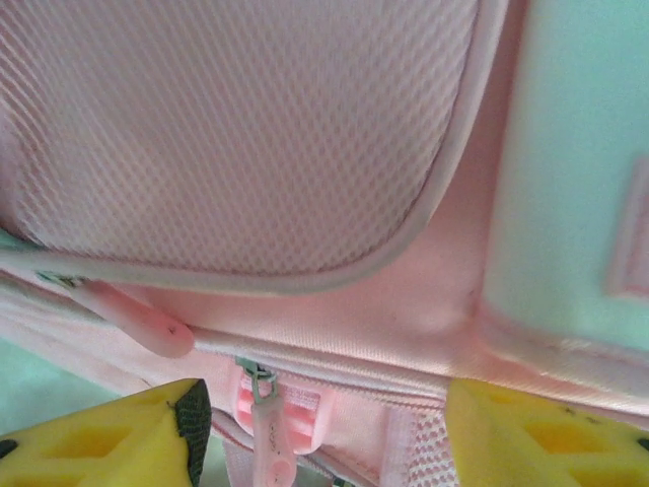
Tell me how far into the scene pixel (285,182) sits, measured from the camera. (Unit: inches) About 3.1 in from the camera.
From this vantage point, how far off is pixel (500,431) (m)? Pixel (500,431) sits about 0.066 m away.
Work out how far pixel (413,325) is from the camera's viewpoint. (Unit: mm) It's about 93 mm away.
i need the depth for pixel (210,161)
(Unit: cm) Estimated at 8.0 cm.
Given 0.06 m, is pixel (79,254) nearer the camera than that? Nope
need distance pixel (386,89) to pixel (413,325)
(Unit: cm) About 5.3 cm.
